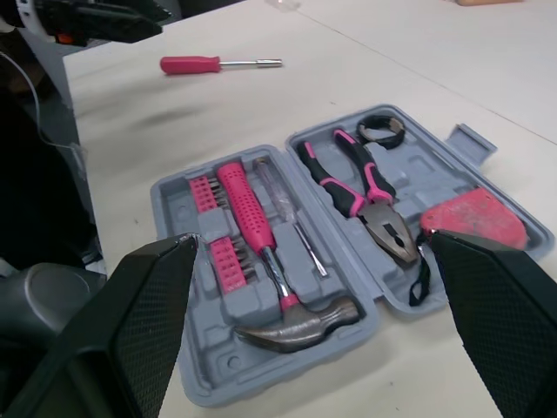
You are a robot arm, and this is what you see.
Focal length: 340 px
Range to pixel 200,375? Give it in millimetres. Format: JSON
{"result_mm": 201}
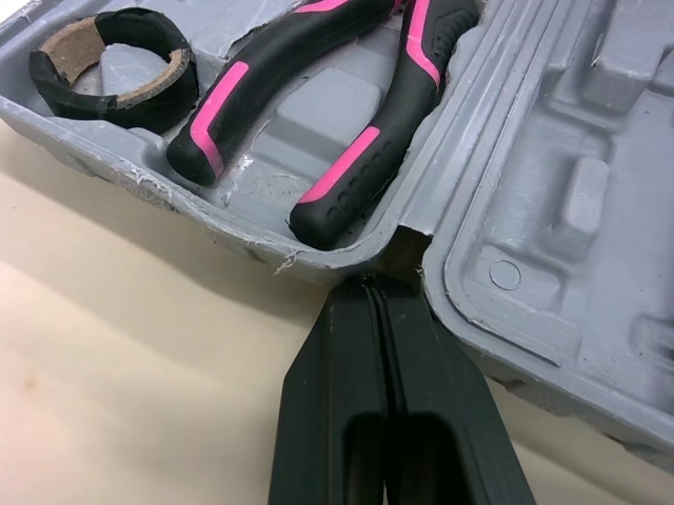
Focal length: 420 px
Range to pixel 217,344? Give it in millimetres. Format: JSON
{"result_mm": 103}
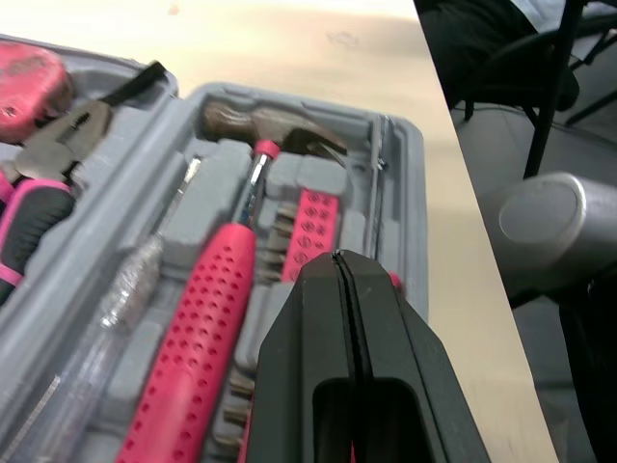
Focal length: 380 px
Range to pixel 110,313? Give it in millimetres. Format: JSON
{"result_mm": 126}
